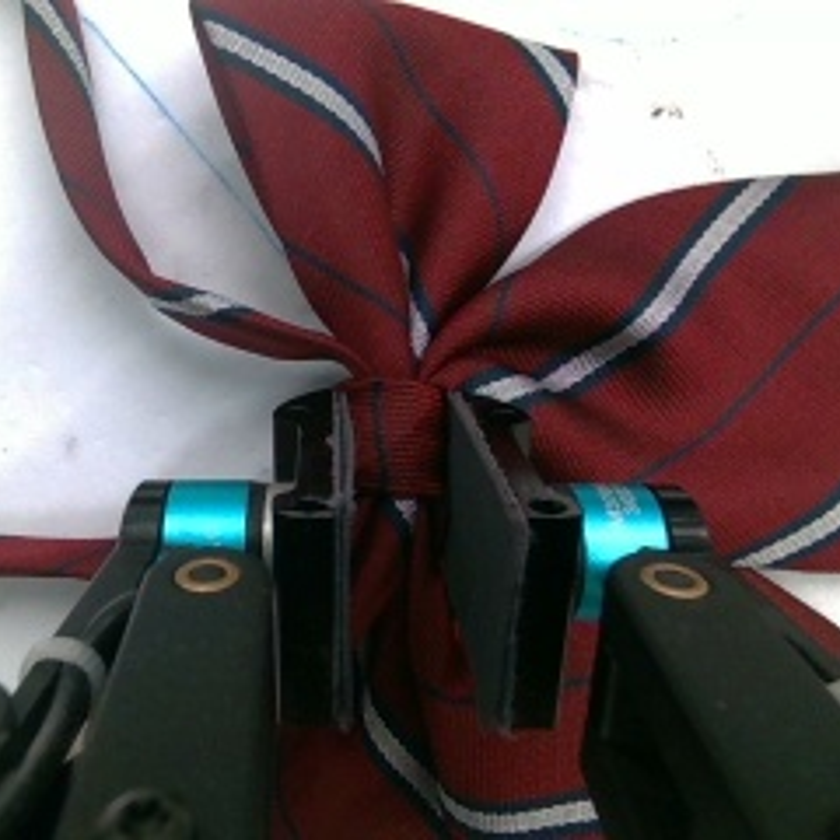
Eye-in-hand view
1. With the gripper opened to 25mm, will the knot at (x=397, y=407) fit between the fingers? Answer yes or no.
yes
